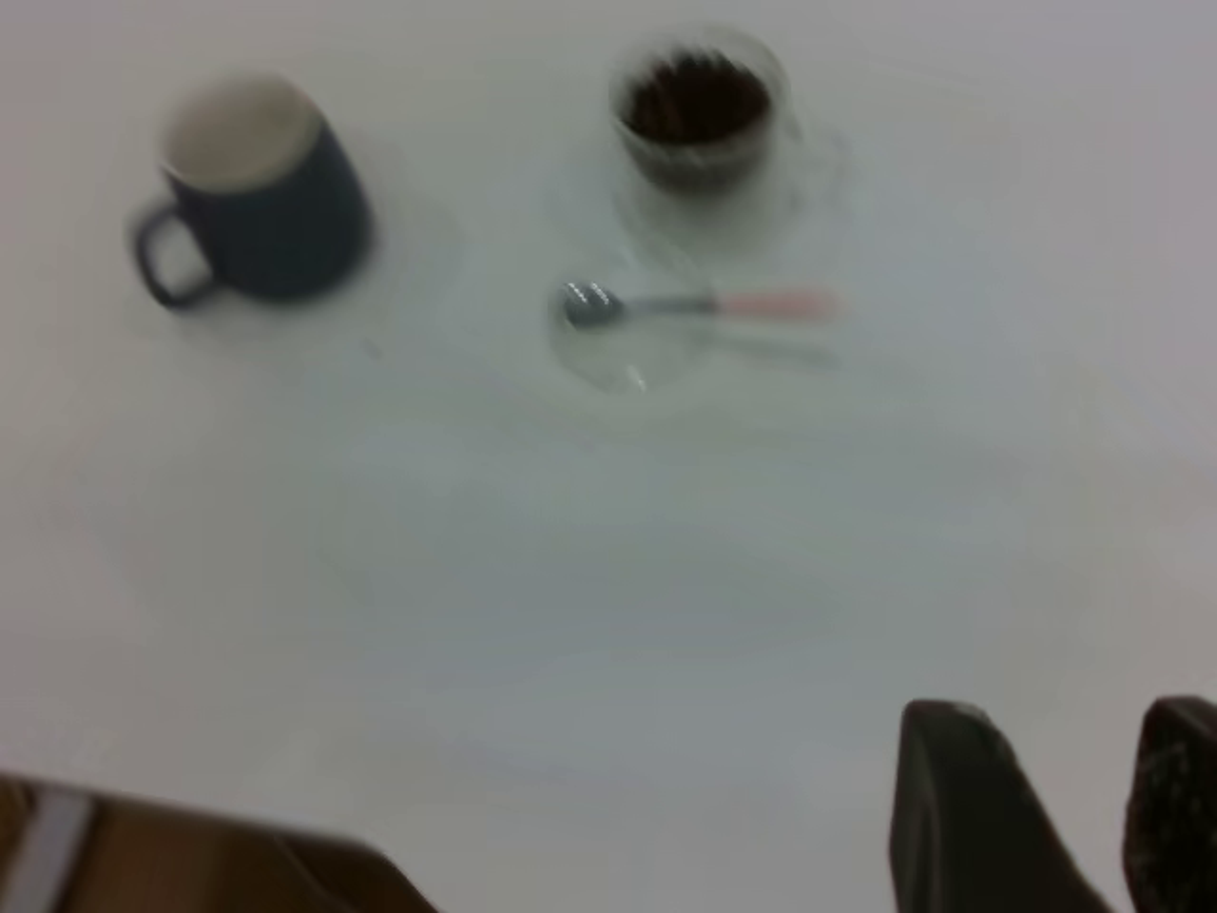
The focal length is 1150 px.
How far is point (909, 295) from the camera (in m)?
0.576
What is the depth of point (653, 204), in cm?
62.0
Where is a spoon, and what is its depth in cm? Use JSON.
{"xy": [590, 305], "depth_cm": 59.4}
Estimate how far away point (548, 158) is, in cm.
64.7
